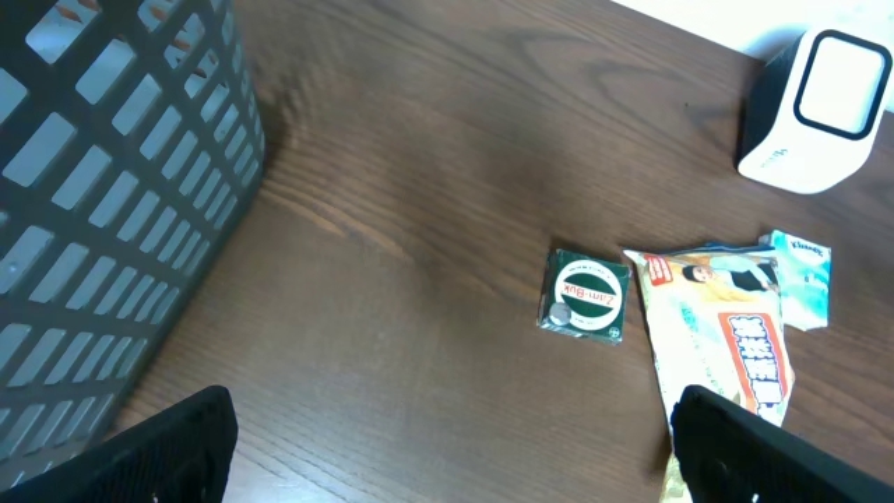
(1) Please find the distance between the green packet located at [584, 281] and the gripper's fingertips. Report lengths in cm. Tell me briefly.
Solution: roughly 28.5 cm
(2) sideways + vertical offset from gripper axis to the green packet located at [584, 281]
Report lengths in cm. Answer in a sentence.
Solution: Move 10.6 cm right and 10.6 cm down.
